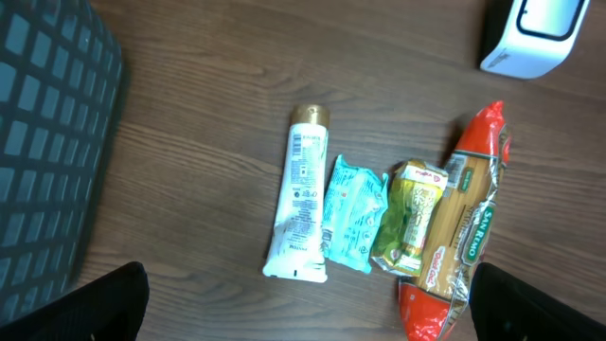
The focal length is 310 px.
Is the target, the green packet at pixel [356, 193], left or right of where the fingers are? It's right for the green packet at pixel [356, 193].
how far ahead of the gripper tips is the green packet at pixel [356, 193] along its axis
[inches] Around 10.3 inches to go.
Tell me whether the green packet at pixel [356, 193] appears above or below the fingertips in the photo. In the photo, the green packet at pixel [356, 193] is above the fingertips.
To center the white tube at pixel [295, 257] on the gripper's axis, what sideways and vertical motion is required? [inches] To line the gripper up with the white tube at pixel [295, 257] in its own frame, it should move 0.4 inches left and 7.0 inches down.
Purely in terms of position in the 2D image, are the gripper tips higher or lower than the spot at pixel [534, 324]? In the 2D image, the gripper tips appear higher than the spot at pixel [534, 324].
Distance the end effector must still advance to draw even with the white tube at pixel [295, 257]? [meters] 0.210 meters along the approach axis.
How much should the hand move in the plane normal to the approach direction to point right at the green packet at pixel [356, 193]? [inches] Move the gripper 2.6 inches right and 4.8 inches down.
